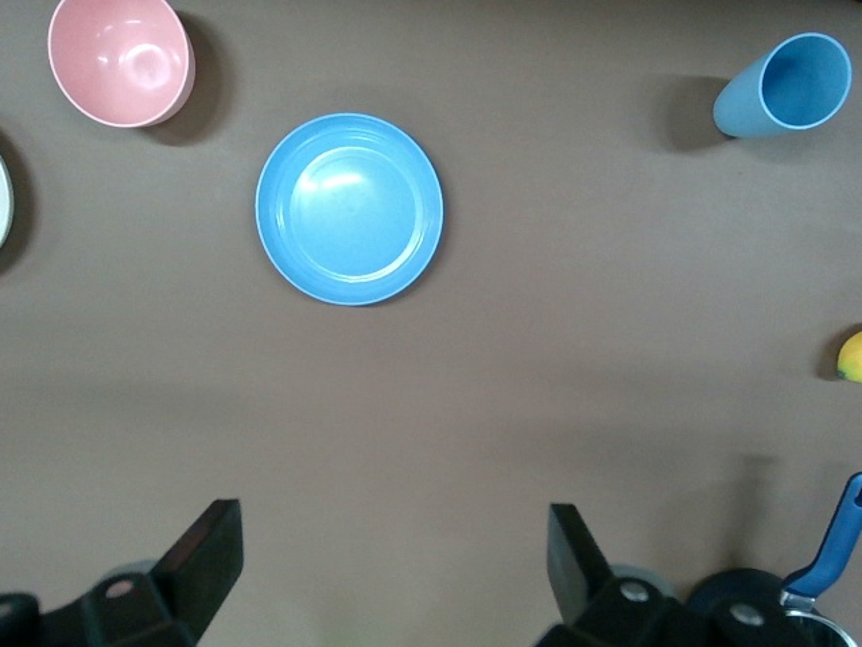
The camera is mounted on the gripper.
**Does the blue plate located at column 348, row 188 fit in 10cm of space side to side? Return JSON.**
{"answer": false}

